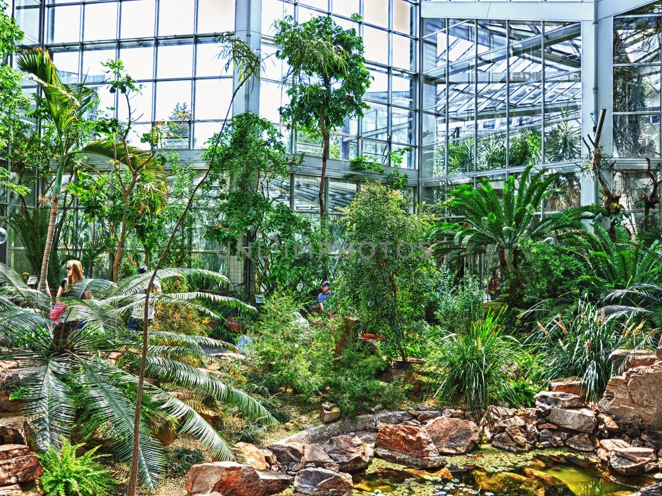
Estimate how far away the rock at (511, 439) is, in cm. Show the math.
Opposite edges: (491, 444), (530, 444)
Physical size ≈ 38.8 cm
Size in the image = 530 - 491 = 39 px
Focal length ≈ 550 px
Depth = focal length · physical size / size in the image = 550 · 38.8 / 39 = 547.2 cm
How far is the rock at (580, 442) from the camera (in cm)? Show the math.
Opposite edges: (565, 442), (593, 443)
Physical size ≈ 27.7 cm
Size in the image = √((593 - 565)² + (443 - 442)²) = 28 px
Depth = focal length · physical size / size in the image = 550 · 27.7 / 28 = 544.1 cm
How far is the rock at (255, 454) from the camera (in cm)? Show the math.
Opposite edges: (235, 446), (275, 462)
Physical size ≈ 37.2 cm
Size in the image = √((275 - 235)² + (462 - 446)²) = 43 px
Depth = focal length · physical size / size in the image = 550 · 37.2 / 43 = 475.8 cm
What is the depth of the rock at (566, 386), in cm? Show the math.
Opposite edges: (549, 382), (580, 387)
Physical size ≈ 34.7 cm
Size in the image = √((580 - 549)² + (387 - 382)²) = 31 px
Depth = focal length · physical size / size in the image = 550 · 34.7 / 31 = 615.6 cm
